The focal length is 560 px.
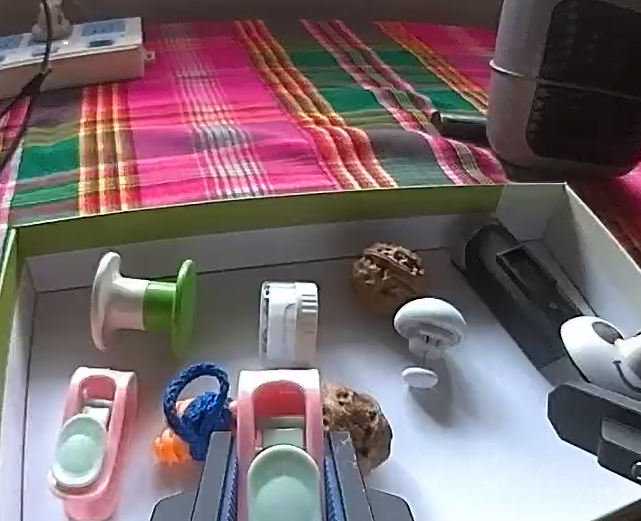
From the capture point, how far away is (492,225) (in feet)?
0.769

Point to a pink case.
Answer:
(278, 489)

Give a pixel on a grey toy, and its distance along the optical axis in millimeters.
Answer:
(605, 347), 142 millimeters

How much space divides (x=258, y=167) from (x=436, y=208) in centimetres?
10.1

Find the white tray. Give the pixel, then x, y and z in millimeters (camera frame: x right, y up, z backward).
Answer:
(506,489), at (63, -74, -166)

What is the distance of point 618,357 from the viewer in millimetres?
139

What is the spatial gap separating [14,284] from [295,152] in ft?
0.560

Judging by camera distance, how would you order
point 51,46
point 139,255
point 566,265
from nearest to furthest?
point 139,255, point 566,265, point 51,46

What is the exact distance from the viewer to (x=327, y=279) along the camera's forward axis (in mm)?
228

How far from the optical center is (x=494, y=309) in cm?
22.4

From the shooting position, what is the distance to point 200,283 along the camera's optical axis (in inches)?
8.64

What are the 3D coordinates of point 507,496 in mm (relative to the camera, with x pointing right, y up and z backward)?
(62, -76, -164)

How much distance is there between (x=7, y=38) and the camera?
14.47 inches

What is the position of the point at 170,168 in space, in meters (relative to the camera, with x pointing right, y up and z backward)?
(-0.076, 0.048, -0.279)

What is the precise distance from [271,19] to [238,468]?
1.561ft

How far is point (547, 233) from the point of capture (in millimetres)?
263

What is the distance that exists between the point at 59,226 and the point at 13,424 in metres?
0.075

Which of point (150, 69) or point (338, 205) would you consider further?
point (150, 69)

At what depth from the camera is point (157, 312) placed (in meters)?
0.177

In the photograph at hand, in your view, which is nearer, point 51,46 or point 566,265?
point 566,265
